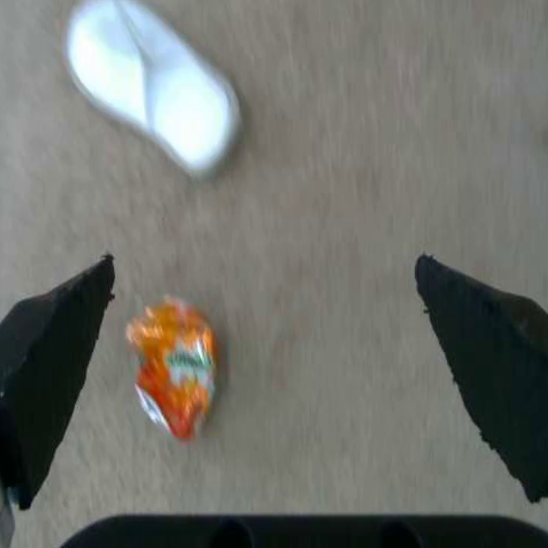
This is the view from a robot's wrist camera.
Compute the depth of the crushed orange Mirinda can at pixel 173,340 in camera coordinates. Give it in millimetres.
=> About 350 mm from the camera.
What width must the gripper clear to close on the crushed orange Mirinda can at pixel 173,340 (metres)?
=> I'd say 0.076 m.
